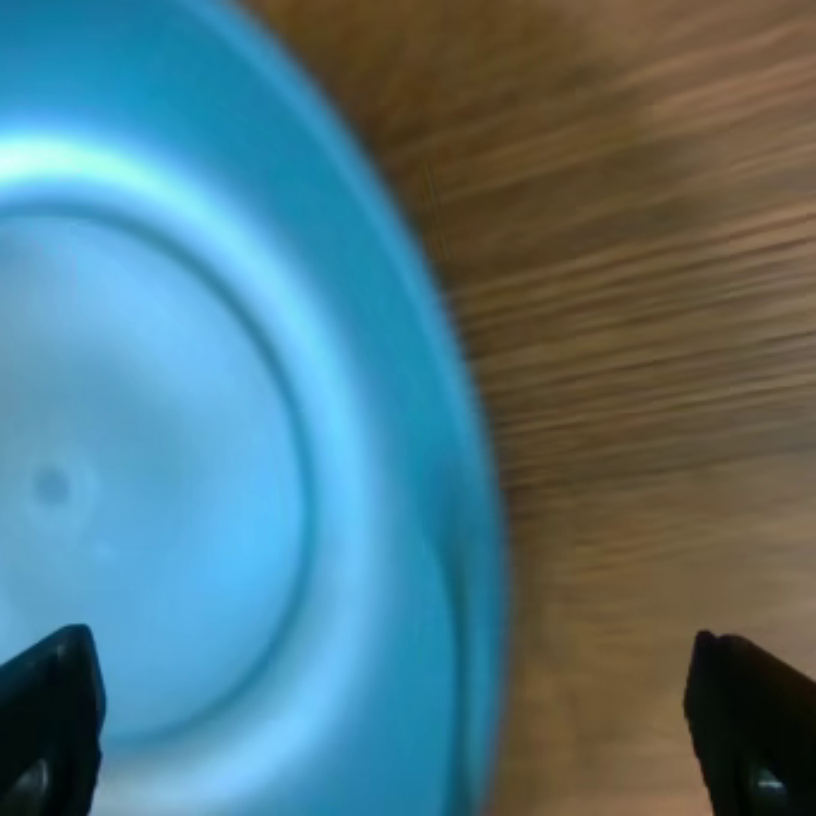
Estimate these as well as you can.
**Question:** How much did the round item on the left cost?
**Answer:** I can't tell its price from a photo.

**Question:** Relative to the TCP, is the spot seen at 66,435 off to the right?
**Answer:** No.

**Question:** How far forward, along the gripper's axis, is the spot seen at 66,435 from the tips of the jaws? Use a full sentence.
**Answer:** Counting only the direction the gripper points, the spot seen at 66,435 is ahead of the jaw tips by 7.2 centimeters.

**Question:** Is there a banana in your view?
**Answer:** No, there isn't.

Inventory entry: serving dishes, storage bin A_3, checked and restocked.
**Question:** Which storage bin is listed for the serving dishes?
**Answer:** Bin A_3

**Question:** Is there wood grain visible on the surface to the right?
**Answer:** Yes, streaks of wood grain are visible there.

